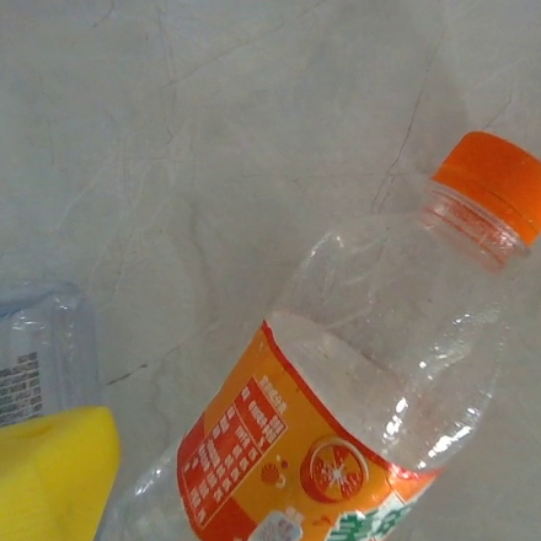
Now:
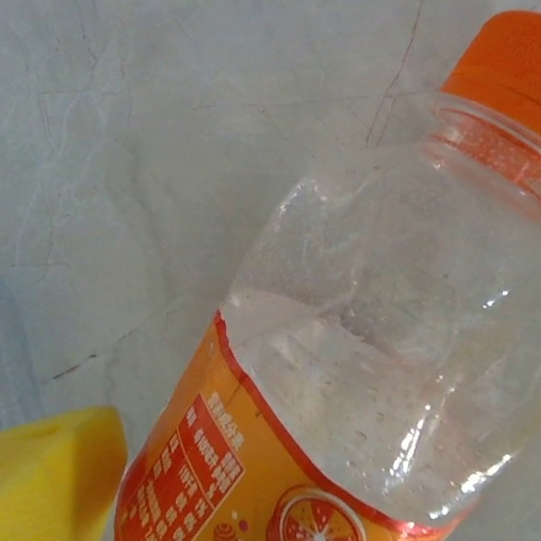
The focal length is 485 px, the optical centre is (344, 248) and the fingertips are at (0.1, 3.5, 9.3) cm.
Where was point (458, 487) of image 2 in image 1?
[431, 446]
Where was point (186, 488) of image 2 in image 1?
[241, 442]
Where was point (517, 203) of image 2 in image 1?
[479, 258]
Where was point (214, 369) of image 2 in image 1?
[264, 360]
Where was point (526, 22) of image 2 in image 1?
[488, 141]
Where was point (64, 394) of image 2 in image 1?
[116, 396]
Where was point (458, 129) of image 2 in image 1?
[443, 206]
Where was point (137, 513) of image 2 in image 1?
[198, 463]
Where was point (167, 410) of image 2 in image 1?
[220, 393]
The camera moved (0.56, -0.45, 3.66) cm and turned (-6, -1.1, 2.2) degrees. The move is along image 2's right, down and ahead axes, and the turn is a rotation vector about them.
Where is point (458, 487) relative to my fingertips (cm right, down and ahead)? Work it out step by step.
Same point in image 1: (431, 446)
Lens distortion: small
Without the rotation = (431, 446) rotated by (6, 1.1, -2.2) degrees = (444, 386)
Shift in y = 386 - 487 = -101 px
Pixels from centre = 386 - 248 = 138 px
Depth = (focal length * move down - pixels from centre * move ahead) / shift = (485 * (-0.45) - 138 * 3.66) / (-101) = (-218.25 - 505.08) / (-101) = -723.33 / (-101) = 7.2 cm
Right of the camera = (x - centre x) * depth / focal length = (458 - 344) * 7.2 / 485 = 1.7 cm
Down from the camera = (y - centre y) * depth / focal length = (487 - 248) * 7.2 / 485 = 3.5 cm
From the fingertips = (right, down, depth) - fingertips = (1.7, 3.5, 7.2) - (0.1, 3.5, 9.3) = (1.6, 0.0, -2.1) cm
If I closed now, would that point be between the fingertips? yes
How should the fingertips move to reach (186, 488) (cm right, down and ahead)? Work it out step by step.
Same point in image 1: (241, 442)
Lens distortion: small
Without the rotation = (241, 442) rotated by (6, 1.1, -2.2) degrees = (260, 388)
Shift in y = 388 - 488 = -100 px
Pixels from centre = 388 - 248 = 140 px
Depth = (focal length * move down - pixels from centre * move ahead) / shift = (485 * (-0.45) - 140 * 3.66) / (-100) = (-218.25 - 512.4) / (-100) = -730.65 / (-100) = 7.3 cm
Right of the camera = (x - centre x) * depth / focal length = (186 - 344) * 7.3 / 485 = -2.4 cm
Down from the camera = (y - centre y) * depth / focal length = (488 - 248) * 7.3 / 485 = 3.6 cm
From the fingertips = (right, down, depth) - fingertips = (-2.4, 3.6, 7.3) - (0.1, 3.5, 9.3) = (-2.5, 0.1, -2.0) cm
If I closed now, would that point be between the fingertips? maybe
